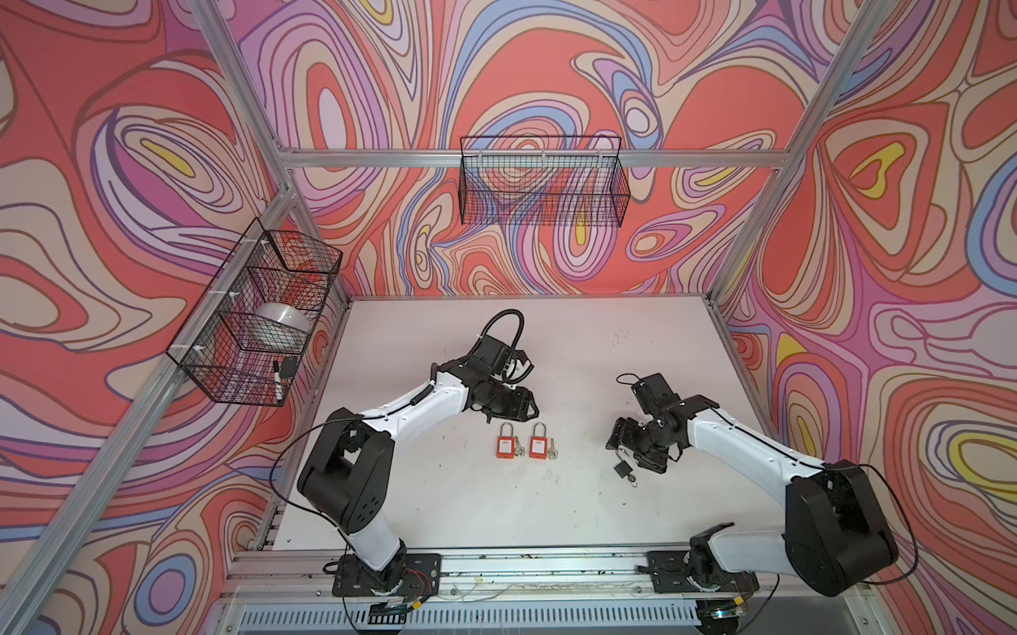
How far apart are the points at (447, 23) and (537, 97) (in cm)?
22.5
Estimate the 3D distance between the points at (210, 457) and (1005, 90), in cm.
137.4
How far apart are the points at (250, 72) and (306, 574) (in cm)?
101.0
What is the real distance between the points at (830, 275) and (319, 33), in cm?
114.6
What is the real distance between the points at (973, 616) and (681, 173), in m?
0.964
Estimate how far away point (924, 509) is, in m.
0.636
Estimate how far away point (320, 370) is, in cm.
110.6
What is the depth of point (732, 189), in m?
1.020
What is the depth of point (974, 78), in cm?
57.1
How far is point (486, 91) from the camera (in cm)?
84.4
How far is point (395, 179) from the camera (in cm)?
98.7
